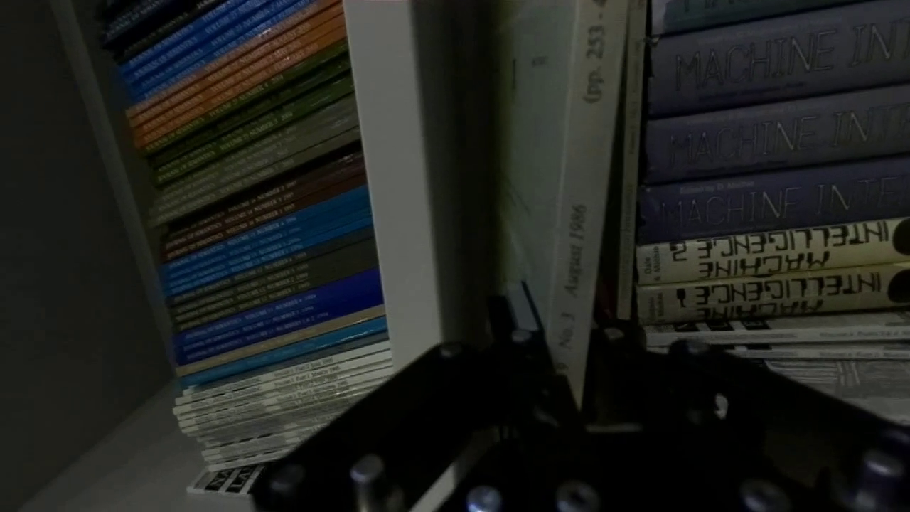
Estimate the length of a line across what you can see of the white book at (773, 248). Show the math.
Physical span ~ 2.7 cm
Edge pixels: (772, 231), (776, 273)
Span in the image = sqrt((776 - 772)**2 + (273 - 231)**2) = 42 px
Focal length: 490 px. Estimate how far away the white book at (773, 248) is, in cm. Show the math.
Depth = focal length * physical span / span in the image = 490 * 2.7 / 42 = 31.5 cm
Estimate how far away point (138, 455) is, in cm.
48.5
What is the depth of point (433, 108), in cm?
18.3
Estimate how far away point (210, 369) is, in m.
0.39
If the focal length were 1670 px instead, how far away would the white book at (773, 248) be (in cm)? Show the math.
Depth = focal length * physical span / span in the image = 1670 * 2.7 / 42 = 107.4 cm
